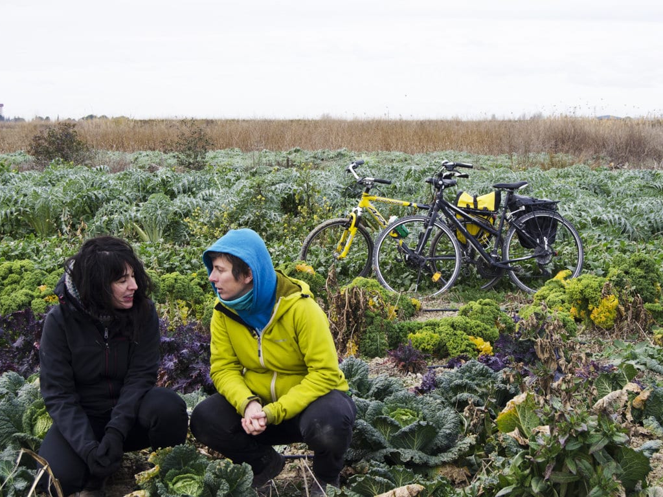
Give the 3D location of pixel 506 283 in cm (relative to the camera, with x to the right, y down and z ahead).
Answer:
(184, 36, 680)

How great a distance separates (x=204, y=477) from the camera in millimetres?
2537

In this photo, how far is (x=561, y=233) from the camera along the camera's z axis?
7348 millimetres

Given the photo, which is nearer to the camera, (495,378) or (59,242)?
(495,378)

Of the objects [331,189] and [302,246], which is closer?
[302,246]

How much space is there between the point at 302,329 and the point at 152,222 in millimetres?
5987

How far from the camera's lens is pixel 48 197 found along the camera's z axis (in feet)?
28.9

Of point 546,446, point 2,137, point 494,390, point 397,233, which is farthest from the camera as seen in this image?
point 2,137

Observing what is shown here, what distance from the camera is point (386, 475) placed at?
8.62 ft

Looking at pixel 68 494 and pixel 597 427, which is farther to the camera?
pixel 68 494

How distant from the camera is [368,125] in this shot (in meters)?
23.6

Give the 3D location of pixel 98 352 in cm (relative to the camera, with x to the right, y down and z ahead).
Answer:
(-98, 44, 280)

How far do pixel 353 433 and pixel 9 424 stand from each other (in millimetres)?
1526

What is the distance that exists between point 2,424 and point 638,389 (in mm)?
3029

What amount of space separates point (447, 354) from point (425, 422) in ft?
5.18

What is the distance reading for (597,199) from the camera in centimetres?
929

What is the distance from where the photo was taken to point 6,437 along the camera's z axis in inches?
116

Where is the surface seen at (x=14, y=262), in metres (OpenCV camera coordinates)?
(-2.59, 0.11, 5.47)

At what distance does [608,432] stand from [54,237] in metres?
6.98

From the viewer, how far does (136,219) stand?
8.55 metres

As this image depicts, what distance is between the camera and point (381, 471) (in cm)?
260

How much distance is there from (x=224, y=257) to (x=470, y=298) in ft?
13.8

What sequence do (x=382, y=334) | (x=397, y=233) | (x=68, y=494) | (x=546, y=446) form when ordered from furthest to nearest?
(x=397, y=233), (x=382, y=334), (x=68, y=494), (x=546, y=446)
